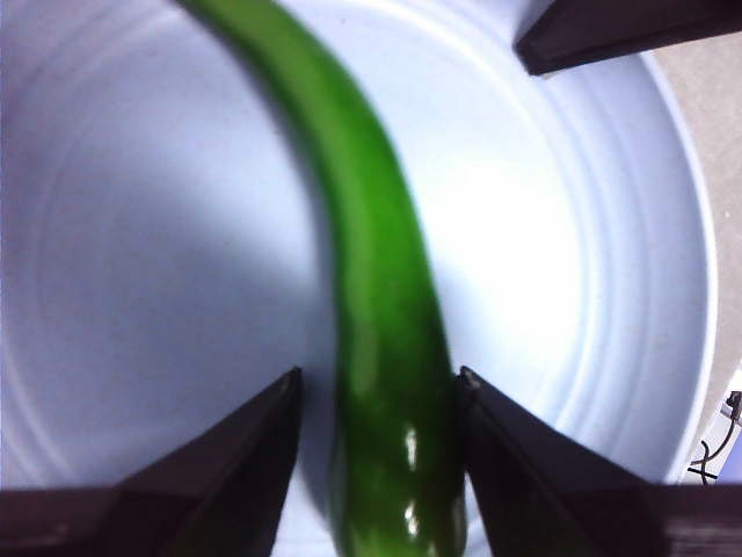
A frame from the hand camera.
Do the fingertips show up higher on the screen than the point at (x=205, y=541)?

Yes.

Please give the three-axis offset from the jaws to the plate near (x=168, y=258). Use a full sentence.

In the end effector's own frame, reaching the plate near (x=168, y=258) takes a move of 59 millimetres to the left, 26 millimetres up and 25 millimetres forward.

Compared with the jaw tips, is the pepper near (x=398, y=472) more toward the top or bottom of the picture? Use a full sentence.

The pepper near (x=398, y=472) is closer to the bottom edge than the jaw tips.

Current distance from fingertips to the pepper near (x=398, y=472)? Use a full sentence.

Measured from the fingertips, the pepper near (x=398, y=472) is 22 millimetres away.

